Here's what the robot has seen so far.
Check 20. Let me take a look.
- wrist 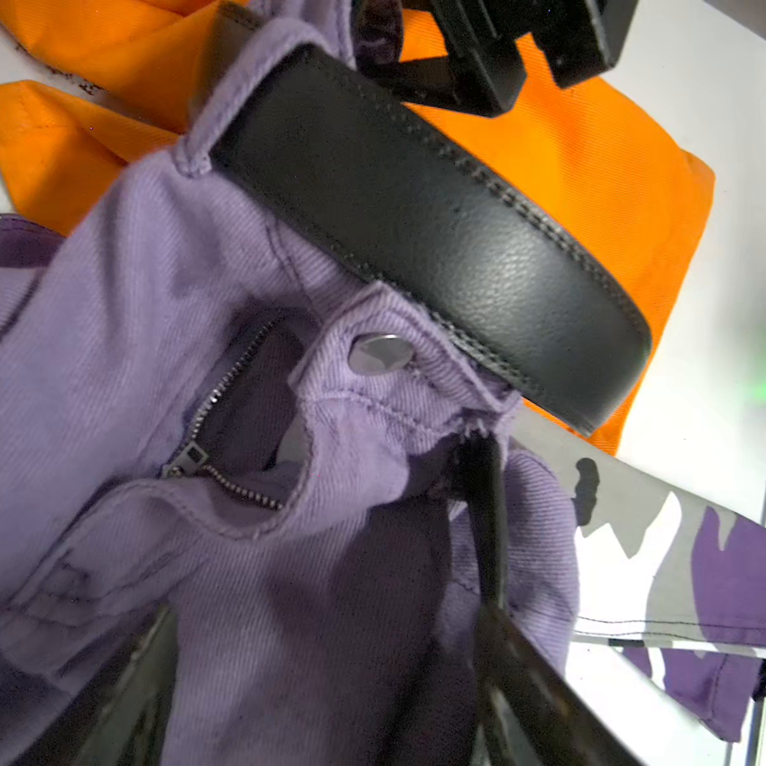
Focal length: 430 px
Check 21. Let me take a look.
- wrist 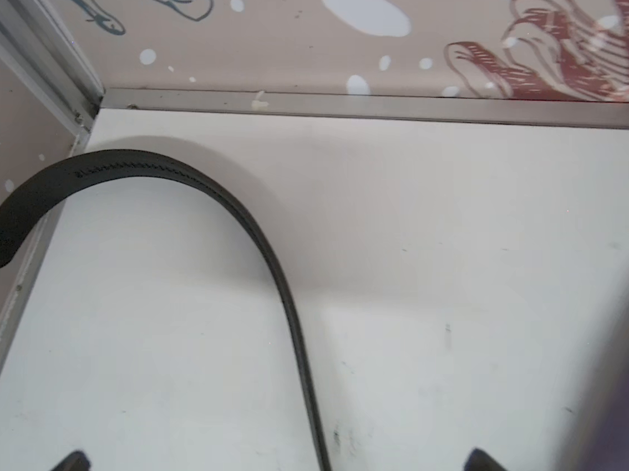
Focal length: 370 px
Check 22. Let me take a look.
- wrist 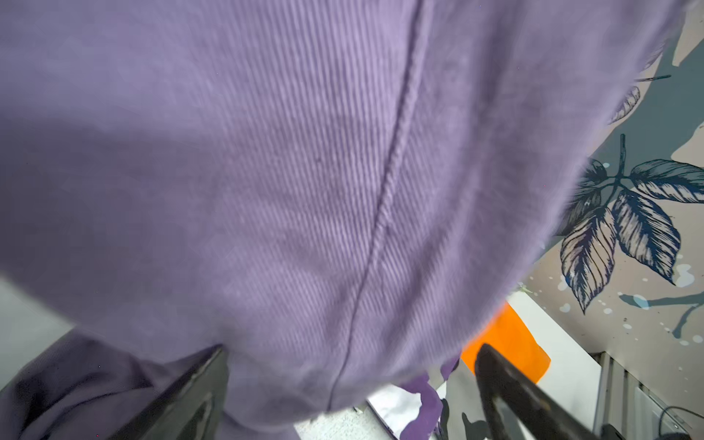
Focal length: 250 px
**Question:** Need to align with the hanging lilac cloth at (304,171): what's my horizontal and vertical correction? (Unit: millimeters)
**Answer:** 11 mm to the left / 71 mm up

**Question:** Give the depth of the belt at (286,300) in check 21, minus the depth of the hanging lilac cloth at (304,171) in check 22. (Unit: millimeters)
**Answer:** 185 mm

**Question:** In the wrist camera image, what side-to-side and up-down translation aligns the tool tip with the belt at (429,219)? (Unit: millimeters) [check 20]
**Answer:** 20 mm to the right / 76 mm up

